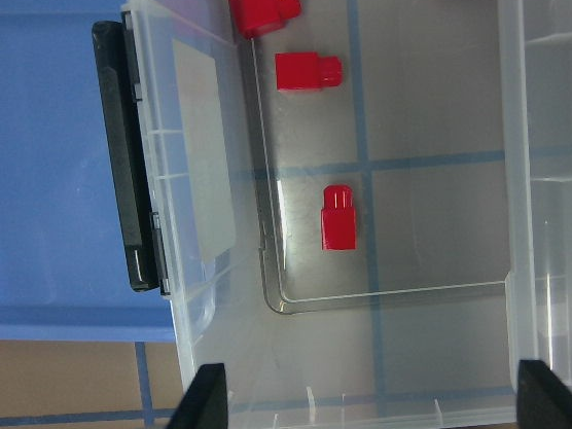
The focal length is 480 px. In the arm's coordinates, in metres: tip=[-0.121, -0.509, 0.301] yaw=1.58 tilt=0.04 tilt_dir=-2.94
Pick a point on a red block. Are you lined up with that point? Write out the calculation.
Red block: at (336, 216)
Where the gripper would land: (350, 242)
Gap right in the image ≈ -0.012 m
Gap up in the image ≈ 0.024 m
Image right, in the arm's axes = (cos(yaw), sin(yaw)) = (cos(1.58), sin(1.58)) = (-0.009, 1.000)
Image up, in the arm's axes = (-sin(yaw), cos(yaw)) = (-1.000, -0.009)
Move = gap right * image right + gap up * image up = -0.012 * (-0.009, 1.000) + 0.024 * (-1.000, -0.009) = (-0.024, -0.012) m
New position = tip + move = (-0.121, -0.509) + (-0.024, -0.012) = (-0.145, -0.521) m
Length of the move = sqrt((-0.024)^2 + (-0.012)^2) = 0.027 m
Lined up (within 0.02 m)? 0.027 >= 0.02, so no
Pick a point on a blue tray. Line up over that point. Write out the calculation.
Blue tray: at (65, 290)
Where the gripper would land: (350, 242)
Gap right in the image ≈ -0.286 m
Gap up in the image ≈ -0.050 m
Image right, in the arm's axes = (cos(yaw), sin(yaw)) = (cos(1.58), sin(1.58)) = (-0.009, 1.000)
Image up, in the arm's axes = (-sin(yaw), cos(yaw)) = (-1.000, -0.009)
Move = gap right * image right + gap up * image up = -0.286 * (-0.009, 1.000) + (-0.050) * (-1.000, -0.009) = (0.053, -0.286) m
New position = tip + move = (-0.121, -0.509) + (0.053, -0.286) = (-0.068, -0.795) m
Length of the move = sqrt(0.053^2 + (-0.286)^2) = 0.291 m
Already lined up (within 0.02 m)? 0.291 >= 0.02, so no
